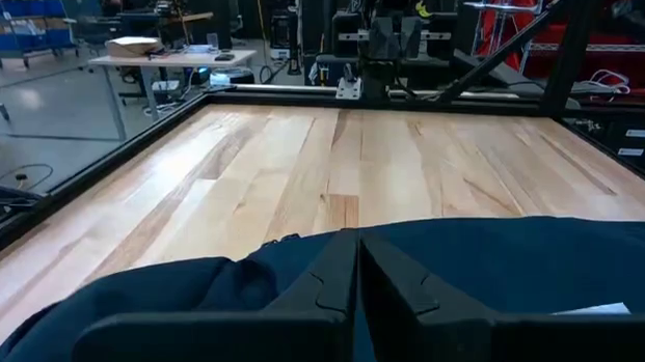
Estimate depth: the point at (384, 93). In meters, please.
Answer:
Around 0.723 m.
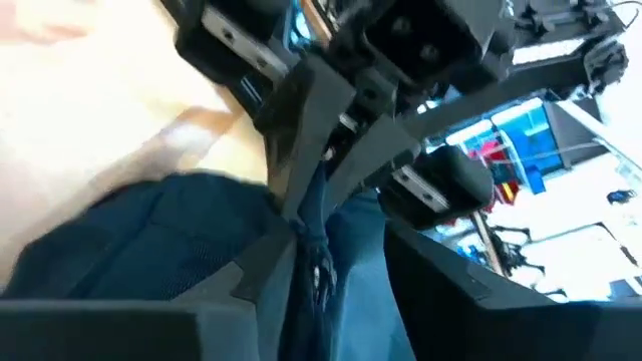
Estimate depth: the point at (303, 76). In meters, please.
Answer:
Around 0.149 m.
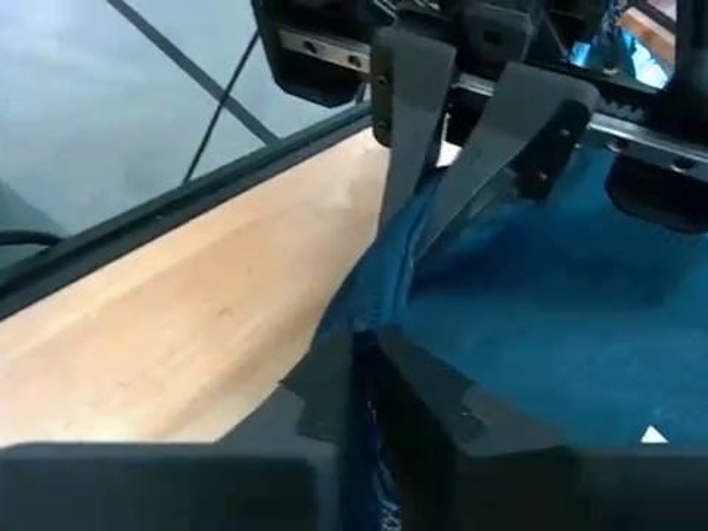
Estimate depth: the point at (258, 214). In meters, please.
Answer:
Around 0.259 m.
